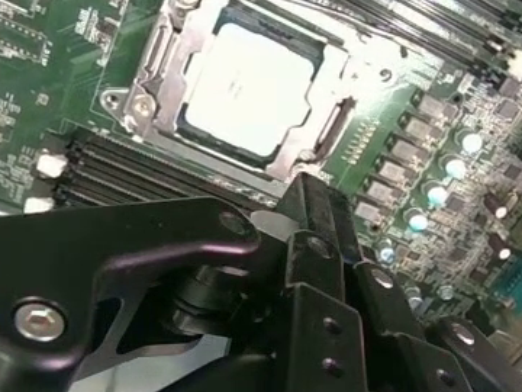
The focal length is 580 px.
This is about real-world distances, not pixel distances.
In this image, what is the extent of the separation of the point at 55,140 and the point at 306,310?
0.547ft

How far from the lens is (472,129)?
0.794 feet

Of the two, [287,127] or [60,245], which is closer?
[60,245]

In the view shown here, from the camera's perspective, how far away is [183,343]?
106 millimetres

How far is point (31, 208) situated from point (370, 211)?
14.4 centimetres

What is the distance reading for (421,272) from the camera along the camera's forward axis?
0.275 metres

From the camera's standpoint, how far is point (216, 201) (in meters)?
0.116

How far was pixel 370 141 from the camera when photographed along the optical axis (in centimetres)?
24.6

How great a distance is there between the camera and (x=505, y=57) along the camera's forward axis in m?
0.218

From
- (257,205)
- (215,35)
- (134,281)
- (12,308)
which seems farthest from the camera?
(257,205)

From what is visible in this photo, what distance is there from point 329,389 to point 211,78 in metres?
0.169

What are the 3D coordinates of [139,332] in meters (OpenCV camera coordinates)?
(-0.022, 0.025, 0.103)

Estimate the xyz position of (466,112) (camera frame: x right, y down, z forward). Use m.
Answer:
(0.086, -0.035, 0.241)

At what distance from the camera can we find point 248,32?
219 mm

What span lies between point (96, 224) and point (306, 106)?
5.98 inches

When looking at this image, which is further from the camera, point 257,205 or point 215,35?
point 257,205

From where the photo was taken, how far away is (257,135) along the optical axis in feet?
0.776

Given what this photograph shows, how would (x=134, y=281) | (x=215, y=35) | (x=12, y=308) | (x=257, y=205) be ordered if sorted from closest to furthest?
(x=12, y=308), (x=134, y=281), (x=215, y=35), (x=257, y=205)

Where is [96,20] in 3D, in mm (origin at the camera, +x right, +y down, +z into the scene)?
(-63, -66, 225)

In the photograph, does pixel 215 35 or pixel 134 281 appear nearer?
pixel 134 281

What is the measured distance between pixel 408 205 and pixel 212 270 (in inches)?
6.75

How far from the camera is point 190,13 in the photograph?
217mm

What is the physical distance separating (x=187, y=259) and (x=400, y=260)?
190 mm
